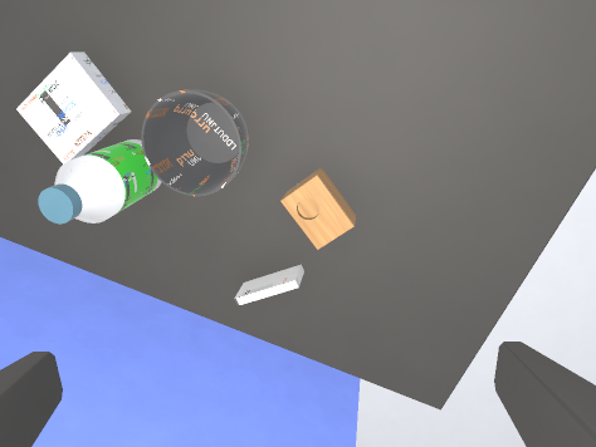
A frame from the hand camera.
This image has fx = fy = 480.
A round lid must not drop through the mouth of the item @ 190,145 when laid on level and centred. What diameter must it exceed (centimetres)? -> roughly 8.7 cm
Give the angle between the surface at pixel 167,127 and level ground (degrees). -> roughly 77°
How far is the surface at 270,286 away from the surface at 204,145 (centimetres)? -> roughly 16.1 cm
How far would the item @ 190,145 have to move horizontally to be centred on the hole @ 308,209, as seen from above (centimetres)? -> roughly 11.8 cm
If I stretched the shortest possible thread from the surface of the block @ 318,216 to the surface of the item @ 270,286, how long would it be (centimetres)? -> roughly 3.8 cm
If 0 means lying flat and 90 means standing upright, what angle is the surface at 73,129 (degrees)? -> roughly 0°
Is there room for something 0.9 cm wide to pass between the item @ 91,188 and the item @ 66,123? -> yes
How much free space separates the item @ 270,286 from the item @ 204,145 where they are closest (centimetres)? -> roughly 11.8 cm
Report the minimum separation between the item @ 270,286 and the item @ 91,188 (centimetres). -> roughly 14.1 cm
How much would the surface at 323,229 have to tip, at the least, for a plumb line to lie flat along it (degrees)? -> roughly 90°
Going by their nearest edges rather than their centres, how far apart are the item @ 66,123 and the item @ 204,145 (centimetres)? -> roughly 5.0 cm
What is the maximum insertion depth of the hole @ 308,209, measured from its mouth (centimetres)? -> roughly 0.6 cm
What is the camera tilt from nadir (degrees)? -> roughly 21°
